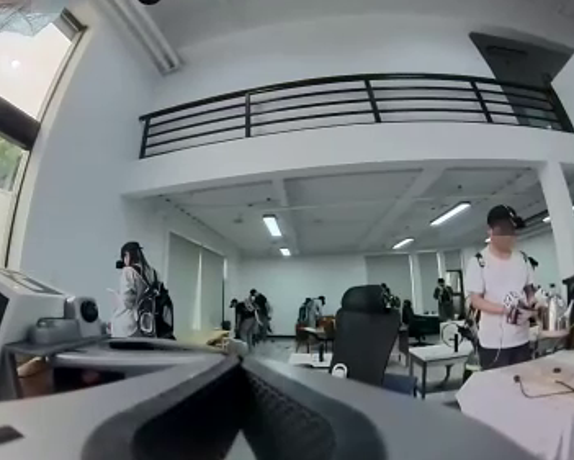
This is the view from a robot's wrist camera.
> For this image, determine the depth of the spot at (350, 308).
159 centimetres
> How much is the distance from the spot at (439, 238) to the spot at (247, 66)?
521 centimetres
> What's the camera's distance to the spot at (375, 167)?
252 centimetres
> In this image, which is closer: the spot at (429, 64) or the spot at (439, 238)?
the spot at (429, 64)
